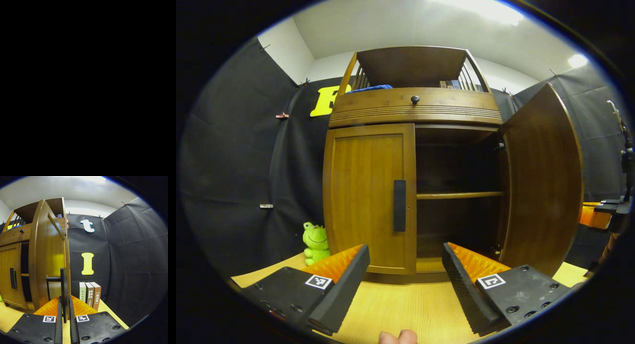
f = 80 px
Pixel [92, 245] or pixel [124, 254], farther from camera? Answer in a sentence.

Seen from the camera, of pixel [92, 245] and pixel [124, 254] the further one is pixel [92, 245].

Answer this for the image: pixel [42, 250] closer to the camera than pixel [88, 208]? Return a boolean.

True

Along the viewing direction, how far away is pixel [102, 271]? Answer in a sentence.

Pixel [102, 271] is at a depth of 100.5cm.

Is pixel [92, 224] at less than 75cm from the camera? Return a boolean.

False

Where along the depth axis is pixel [101, 225], counting from the camera? Answer in a sentence.

Seen from the camera, pixel [101, 225] lies at a depth of 112.7cm.

Please determine how far apart pixel [101, 225] and pixel [92, 224] are. Answer in a sentence.

Pixel [101, 225] and pixel [92, 224] sit about 17.7cm from each other.

Using depth, how far is pixel [92, 245] from pixel [124, 254]? Answer in a sentence.

The straight-line distance between pixel [92, 245] and pixel [124, 254] is 45.1cm.

